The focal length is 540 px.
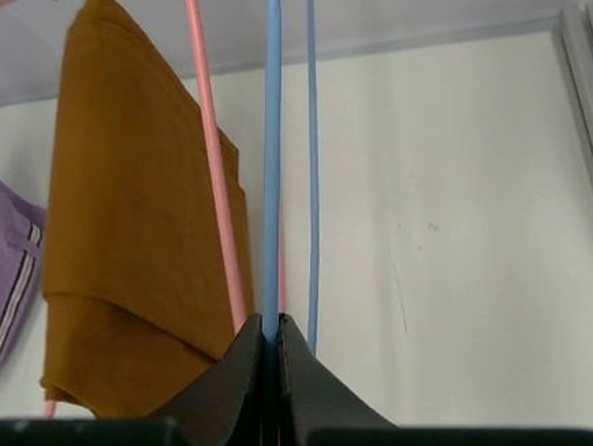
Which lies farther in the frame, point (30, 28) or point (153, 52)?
point (30, 28)

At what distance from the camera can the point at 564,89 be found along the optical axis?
59.9 cm

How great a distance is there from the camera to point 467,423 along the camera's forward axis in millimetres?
471

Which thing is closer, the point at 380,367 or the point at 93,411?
the point at 93,411

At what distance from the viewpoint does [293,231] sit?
579 mm

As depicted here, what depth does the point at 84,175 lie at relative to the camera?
29.2 centimetres

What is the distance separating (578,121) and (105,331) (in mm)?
525

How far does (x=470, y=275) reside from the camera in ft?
1.728

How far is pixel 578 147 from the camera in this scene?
0.566 m

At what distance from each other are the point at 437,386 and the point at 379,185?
21.8 cm

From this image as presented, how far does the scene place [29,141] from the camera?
2.278 ft

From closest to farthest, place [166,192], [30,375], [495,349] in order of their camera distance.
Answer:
[166,192] → [495,349] → [30,375]

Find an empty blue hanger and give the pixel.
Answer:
(272, 132)

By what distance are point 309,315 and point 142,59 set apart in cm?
28.9

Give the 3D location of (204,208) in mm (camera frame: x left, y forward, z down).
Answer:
(71, 409, -11)

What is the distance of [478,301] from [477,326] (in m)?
0.024

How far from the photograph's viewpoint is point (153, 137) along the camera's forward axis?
1.177ft

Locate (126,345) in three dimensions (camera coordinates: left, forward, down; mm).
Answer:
(90, 276, 65)
